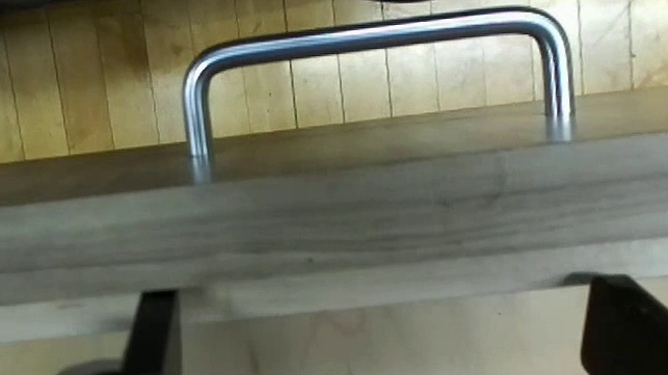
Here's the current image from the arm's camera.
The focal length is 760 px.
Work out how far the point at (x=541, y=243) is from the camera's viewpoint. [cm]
14.5

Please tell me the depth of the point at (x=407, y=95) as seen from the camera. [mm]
953

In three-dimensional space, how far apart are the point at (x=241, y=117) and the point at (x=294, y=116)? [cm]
6.6

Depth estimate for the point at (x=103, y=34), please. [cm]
91.7

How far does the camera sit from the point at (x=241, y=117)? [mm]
941

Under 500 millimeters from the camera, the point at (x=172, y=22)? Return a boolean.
False

